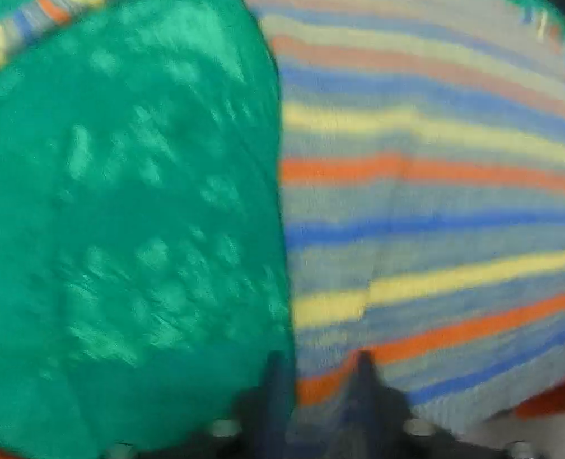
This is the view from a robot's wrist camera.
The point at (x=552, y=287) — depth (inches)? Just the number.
6.3

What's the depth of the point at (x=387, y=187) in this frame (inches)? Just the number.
6.4

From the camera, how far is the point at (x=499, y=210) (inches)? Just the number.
6.7

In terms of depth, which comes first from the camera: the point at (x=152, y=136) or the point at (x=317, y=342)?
point at (x=317, y=342)

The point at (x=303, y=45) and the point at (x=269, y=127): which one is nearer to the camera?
point at (x=269, y=127)

